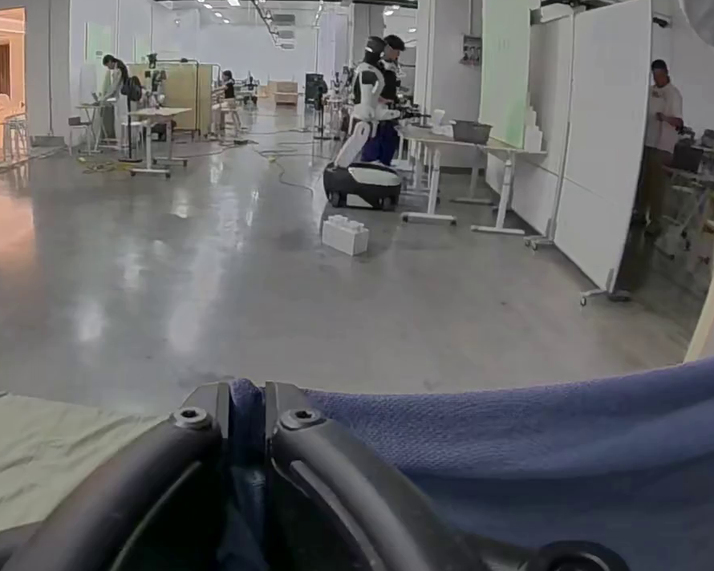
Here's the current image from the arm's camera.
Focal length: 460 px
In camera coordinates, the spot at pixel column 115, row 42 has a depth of 5.92 m.
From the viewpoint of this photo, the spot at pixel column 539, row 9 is 3.46 m away.
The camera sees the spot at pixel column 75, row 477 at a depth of 0.67 m.
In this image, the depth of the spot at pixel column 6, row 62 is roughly 4.85 m.
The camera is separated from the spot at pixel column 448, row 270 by 3.04 m.
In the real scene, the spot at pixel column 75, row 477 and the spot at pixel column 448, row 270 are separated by 2.64 m, point to point.
